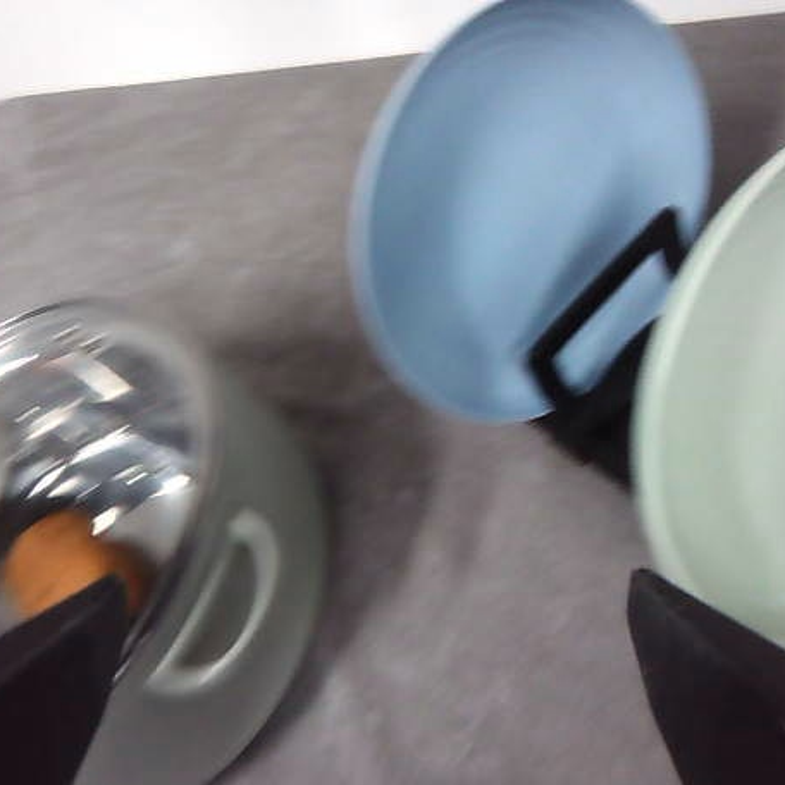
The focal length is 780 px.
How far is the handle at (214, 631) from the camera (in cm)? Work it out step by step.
Physical size ≈ 7.2 cm
Opposite edges: (183, 692), (269, 528)
Size in the image = sqrt((269 - 183)^2 + (692 - 528)^2) = 185 px
Depth = focal length * physical size / size in the image = 780 * 7.2 / 185 = 30.4 cm
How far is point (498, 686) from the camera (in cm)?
37.8
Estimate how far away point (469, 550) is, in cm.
41.7
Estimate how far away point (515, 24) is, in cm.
34.1
